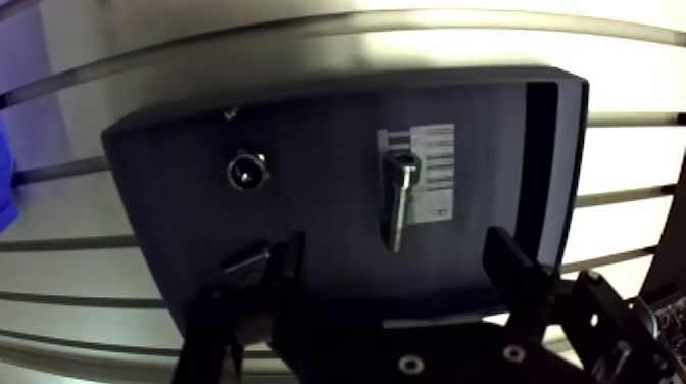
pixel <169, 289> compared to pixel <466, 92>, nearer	Pixel <466, 92>.
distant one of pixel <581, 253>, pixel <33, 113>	Pixel <581, 253>.
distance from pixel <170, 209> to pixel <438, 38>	0.15 m.
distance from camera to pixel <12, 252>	0.22 m.
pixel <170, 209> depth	0.19 m.
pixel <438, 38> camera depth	0.16 m.
